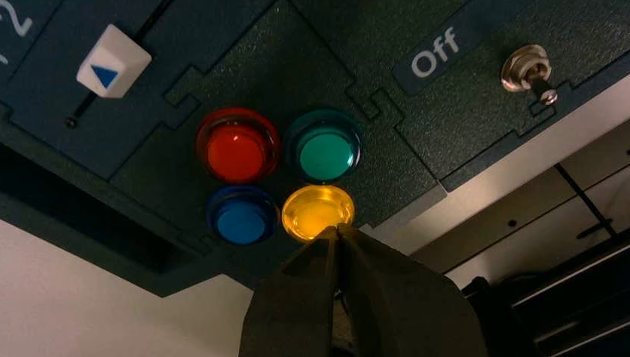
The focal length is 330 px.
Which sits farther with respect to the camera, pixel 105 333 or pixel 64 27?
pixel 105 333

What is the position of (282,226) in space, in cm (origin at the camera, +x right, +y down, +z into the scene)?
(-1.5, 2.2, 15.4)

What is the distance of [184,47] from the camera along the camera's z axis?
0.11 m

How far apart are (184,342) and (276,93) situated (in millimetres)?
335

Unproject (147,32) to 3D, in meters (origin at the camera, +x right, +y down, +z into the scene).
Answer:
(-0.054, -0.047, 0.104)

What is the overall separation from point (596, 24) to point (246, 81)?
0.414 ft

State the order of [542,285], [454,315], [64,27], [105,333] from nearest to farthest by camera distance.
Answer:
[454,315]
[64,27]
[542,285]
[105,333]

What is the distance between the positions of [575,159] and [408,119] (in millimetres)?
350

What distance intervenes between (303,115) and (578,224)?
38.7 cm

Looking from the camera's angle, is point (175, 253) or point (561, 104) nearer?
point (561, 104)

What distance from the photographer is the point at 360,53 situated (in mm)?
113

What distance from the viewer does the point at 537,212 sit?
13.99 inches

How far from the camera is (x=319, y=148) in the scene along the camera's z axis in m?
0.12

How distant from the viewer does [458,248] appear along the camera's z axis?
14.84 inches

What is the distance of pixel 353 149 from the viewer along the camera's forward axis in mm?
126

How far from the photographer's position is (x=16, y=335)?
1.044ft

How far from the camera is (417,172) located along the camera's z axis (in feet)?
0.47

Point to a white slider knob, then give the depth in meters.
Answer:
(114, 60), 0.094 meters
